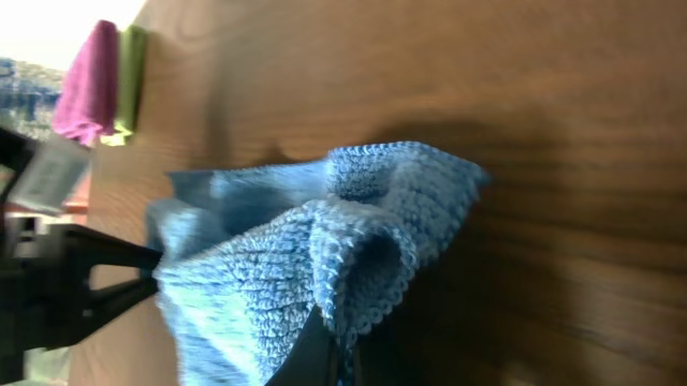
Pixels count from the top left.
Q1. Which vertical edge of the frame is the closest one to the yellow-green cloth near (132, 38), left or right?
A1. Left.

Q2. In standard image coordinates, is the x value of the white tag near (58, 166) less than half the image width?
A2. Yes.

